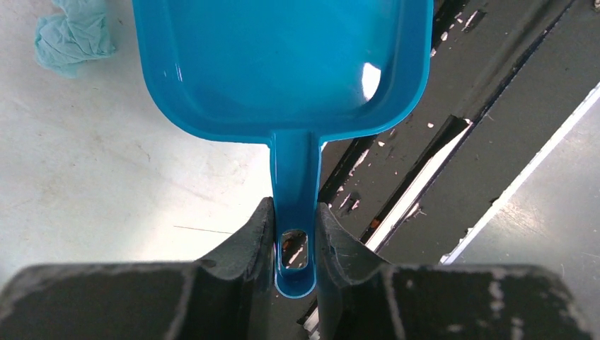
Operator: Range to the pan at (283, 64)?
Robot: 13.4 cm
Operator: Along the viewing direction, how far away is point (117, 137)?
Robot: 22.0 cm
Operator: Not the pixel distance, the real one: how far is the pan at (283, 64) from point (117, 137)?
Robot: 15.5 cm
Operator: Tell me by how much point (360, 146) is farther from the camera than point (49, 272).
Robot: 20.0 cm
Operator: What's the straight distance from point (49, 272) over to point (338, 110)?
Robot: 12.1 cm
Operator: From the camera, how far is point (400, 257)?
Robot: 26.6 cm
